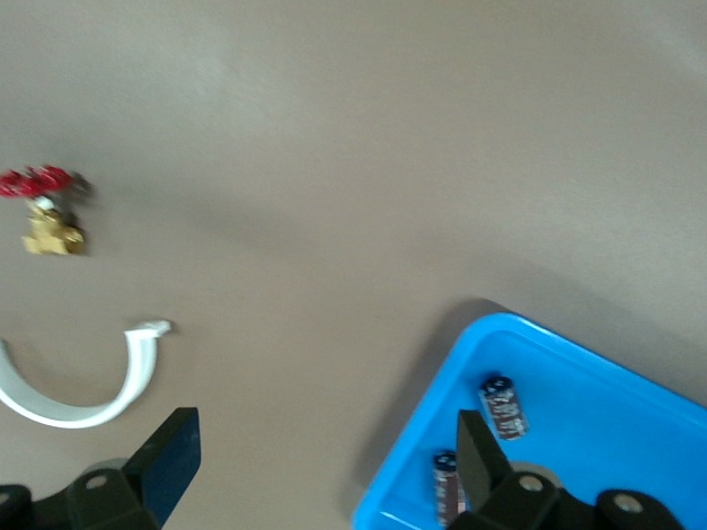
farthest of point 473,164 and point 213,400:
Point 213,400.
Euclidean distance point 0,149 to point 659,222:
56.0 cm.
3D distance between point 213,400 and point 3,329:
21.2 cm.
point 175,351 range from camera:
40.7 cm.
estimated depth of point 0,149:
37.9 cm.
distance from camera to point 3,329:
41.6 cm.
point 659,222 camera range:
35.1 cm.
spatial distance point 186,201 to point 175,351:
14.1 cm.
